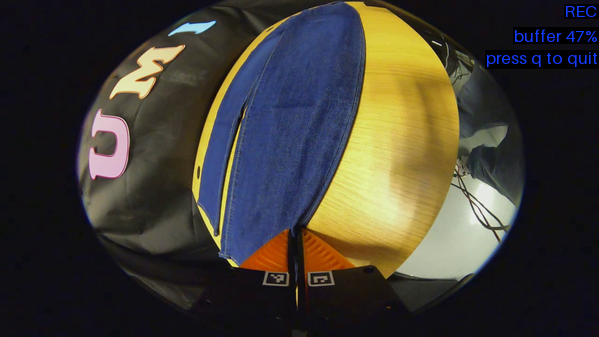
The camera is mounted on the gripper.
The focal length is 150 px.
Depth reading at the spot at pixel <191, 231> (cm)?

As far as I can tell, the spot at pixel <191, 231> is 56.2 cm from the camera.

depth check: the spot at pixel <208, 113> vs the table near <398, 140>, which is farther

Ranking the spot at pixel <208, 113> and the table near <398, 140> by depth, the farther comes out as the spot at pixel <208, 113>.

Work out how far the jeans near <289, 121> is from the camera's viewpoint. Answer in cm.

From where the picture was taken, the jeans near <289, 121> are about 14.9 cm away.

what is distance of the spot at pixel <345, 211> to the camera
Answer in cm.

The distance from the camera to the spot at pixel <345, 211> is 10.6 cm.

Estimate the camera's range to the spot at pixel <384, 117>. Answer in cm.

From the viewpoint of this photo, the spot at pixel <384, 117> is 8.7 cm away.

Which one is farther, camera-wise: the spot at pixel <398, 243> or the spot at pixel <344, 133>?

Depth comparison of the spot at pixel <398, 243> and the spot at pixel <344, 133>: the farther is the spot at pixel <344, 133>.

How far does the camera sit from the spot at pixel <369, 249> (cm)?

From the lens, the spot at pixel <369, 249> is about 8.8 cm away.

